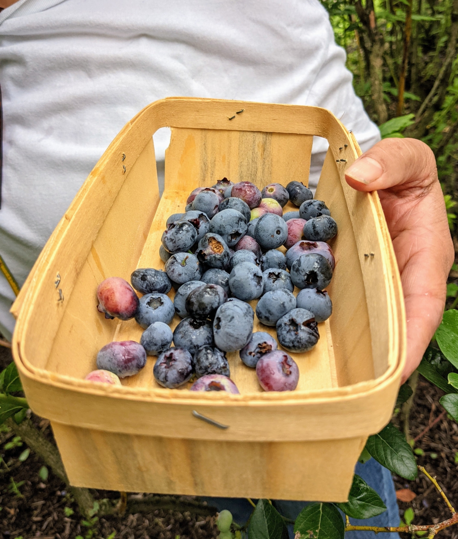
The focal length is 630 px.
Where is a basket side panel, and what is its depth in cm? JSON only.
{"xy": [209, 466], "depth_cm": 17.8}
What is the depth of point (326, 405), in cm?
15.9
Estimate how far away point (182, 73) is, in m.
0.341
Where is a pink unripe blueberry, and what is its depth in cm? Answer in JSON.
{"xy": [277, 372], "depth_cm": 21.1}
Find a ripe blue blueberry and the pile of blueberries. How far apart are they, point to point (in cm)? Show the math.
Ripe blue blueberry: pixel (233, 325), depth ≈ 21.8 cm
Pile of blueberries: pixel (224, 285), depth ≈ 24.7 cm
Offset across the image ≈ 1.3 cm
Depth offset = 24.7 - 21.8 = 2.9 cm
Distance = √(offset across the image² + depth offset²) = √(1.3² + 2.9²) = 3.2 cm
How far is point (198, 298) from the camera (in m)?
0.231
